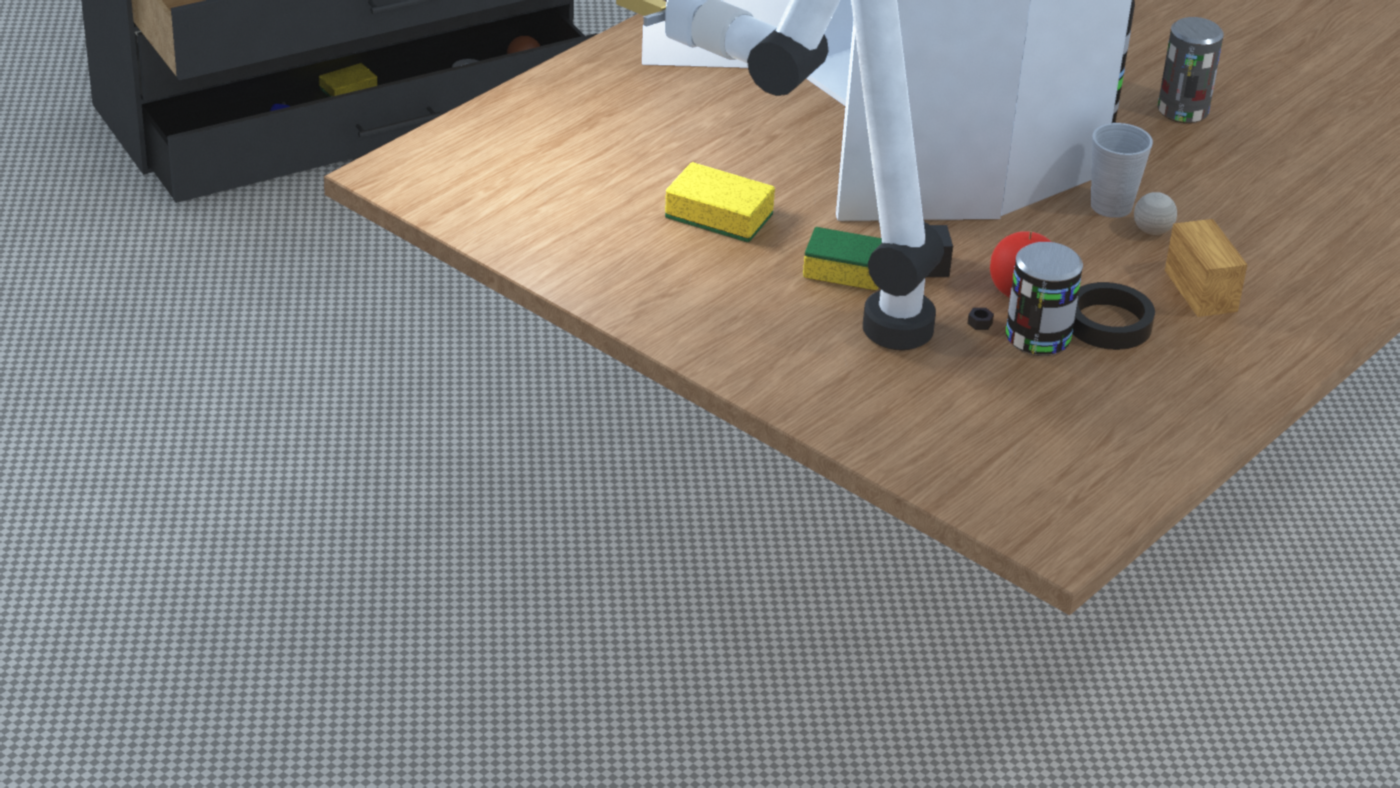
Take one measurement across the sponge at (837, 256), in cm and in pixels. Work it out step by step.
True size ~ 7.3 cm
Edge pixels: (805, 251), (867, 262)
Apparent size = sqrt((867 - 805)**2 + (262 - 251)**2) = 63 px
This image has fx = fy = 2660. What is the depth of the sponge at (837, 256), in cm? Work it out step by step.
Depth = focal length * true size / apparent size = 2660 * 7.3 / 63 = 308.2 cm
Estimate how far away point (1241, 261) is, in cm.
303.5
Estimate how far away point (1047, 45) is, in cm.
309.1
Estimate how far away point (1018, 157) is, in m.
3.169
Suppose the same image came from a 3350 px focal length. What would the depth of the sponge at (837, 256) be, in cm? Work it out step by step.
Depth = focal length * true size / apparent size = 3350 * 7.3 / 63 = 388.2 cm
